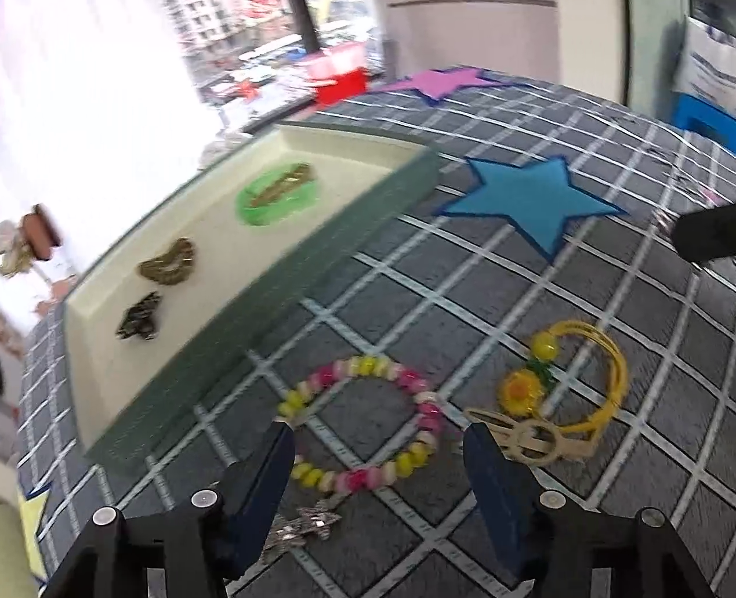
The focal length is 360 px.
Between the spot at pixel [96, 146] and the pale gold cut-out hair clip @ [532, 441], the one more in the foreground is the pale gold cut-out hair clip @ [532, 441].
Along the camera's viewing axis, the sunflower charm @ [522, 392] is 11.6 centimeters out.
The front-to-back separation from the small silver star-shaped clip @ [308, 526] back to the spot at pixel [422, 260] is 7.6 centimeters.
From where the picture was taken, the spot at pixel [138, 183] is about 139.6 centimeters away.
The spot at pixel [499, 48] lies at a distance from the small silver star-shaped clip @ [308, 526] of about 187.8 centimeters.
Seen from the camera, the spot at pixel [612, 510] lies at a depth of 8.2 centimeters.
